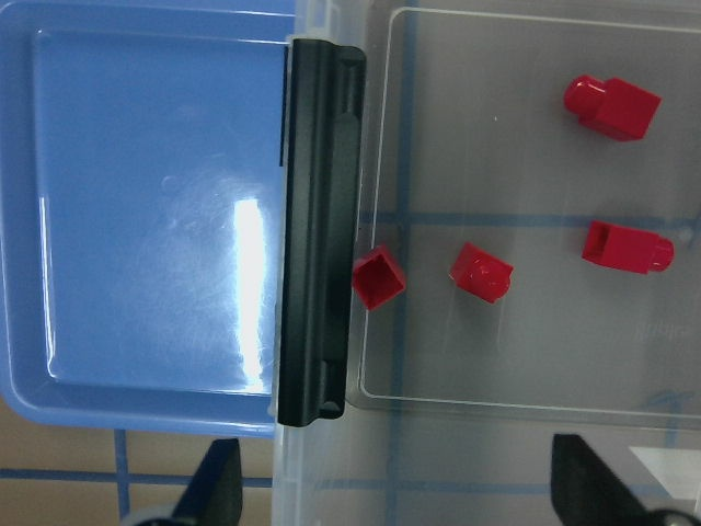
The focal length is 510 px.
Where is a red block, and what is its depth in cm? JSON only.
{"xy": [615, 106], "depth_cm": 35.1}
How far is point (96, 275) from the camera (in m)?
0.413
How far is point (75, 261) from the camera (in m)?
0.411
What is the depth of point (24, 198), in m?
0.392
